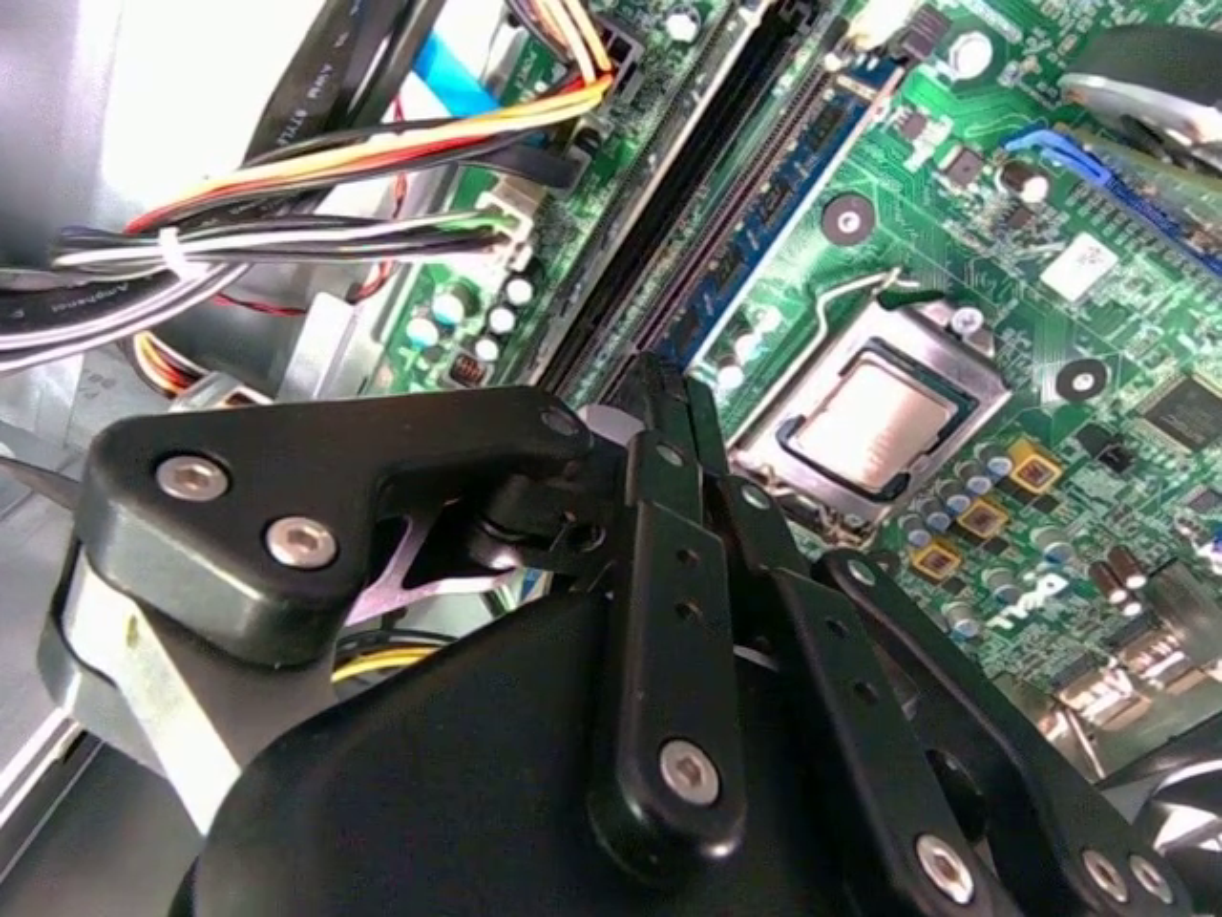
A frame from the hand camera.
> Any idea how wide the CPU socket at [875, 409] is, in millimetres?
58 millimetres
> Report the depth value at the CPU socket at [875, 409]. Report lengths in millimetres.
192 millimetres
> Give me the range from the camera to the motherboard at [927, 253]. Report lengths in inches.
6.9 inches
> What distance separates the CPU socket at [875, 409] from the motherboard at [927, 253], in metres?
0.040 metres
